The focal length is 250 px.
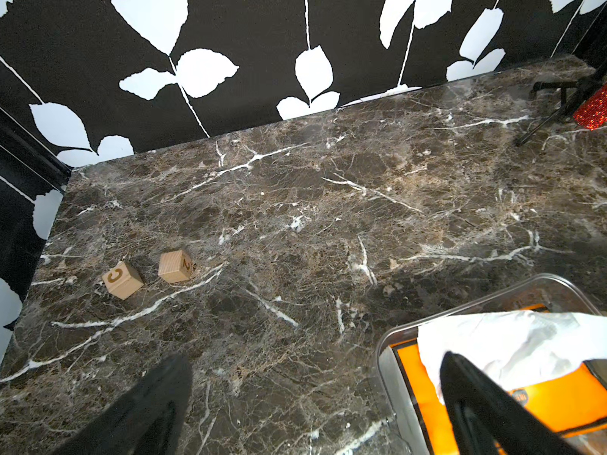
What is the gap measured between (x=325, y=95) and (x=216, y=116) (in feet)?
0.755

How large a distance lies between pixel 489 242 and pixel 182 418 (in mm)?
398

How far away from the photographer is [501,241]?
0.346m

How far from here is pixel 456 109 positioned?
0.497 metres

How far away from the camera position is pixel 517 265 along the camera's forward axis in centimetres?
32.6

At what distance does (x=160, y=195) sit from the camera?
17.79 inches

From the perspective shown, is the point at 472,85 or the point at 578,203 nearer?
the point at 578,203

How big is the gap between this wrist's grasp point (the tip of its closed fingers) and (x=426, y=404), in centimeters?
15.6

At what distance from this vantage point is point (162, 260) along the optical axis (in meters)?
0.350

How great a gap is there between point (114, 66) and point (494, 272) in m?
0.637

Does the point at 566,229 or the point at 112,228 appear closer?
the point at 566,229

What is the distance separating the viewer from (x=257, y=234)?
15.44 inches

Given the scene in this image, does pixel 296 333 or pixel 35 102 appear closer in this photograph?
pixel 296 333

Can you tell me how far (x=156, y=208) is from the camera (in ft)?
1.436

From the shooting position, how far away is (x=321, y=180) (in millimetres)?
435

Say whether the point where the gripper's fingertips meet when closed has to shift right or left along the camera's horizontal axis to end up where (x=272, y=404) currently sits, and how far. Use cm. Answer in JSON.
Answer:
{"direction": "left", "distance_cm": 3.6}

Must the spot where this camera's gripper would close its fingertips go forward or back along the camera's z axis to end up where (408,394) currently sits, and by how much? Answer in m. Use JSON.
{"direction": "forward", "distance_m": 0.106}

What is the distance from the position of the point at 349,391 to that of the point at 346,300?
92mm

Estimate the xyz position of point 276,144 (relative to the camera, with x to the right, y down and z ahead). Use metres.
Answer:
(-0.052, -0.152, 0.494)

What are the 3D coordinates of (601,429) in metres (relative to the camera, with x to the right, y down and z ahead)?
(0.218, 0.138, 0.180)

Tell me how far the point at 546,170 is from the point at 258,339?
50.9 centimetres

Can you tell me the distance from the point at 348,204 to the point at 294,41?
293 millimetres

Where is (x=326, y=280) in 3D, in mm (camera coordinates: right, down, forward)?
(31, 66, 344)

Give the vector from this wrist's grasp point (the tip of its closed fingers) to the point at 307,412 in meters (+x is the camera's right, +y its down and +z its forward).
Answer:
(0.001, 0.133, 0.176)

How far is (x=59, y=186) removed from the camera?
20.68 inches

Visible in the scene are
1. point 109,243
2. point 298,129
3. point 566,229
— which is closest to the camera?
point 566,229

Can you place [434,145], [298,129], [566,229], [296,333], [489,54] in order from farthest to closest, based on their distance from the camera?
[489,54]
[298,129]
[434,145]
[566,229]
[296,333]
